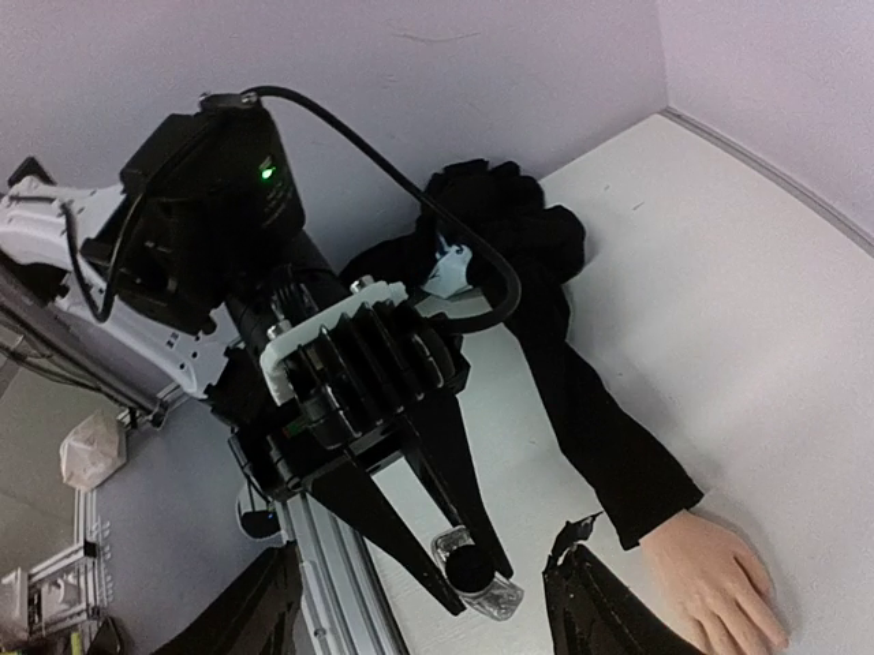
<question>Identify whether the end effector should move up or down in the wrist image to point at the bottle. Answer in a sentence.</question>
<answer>In the camera picture, the jaws need to travel toward the bottle by going down.</answer>
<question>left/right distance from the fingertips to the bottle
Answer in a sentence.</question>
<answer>The side offset from the fingertips to the bottle works out to 0.02 m right.</answer>
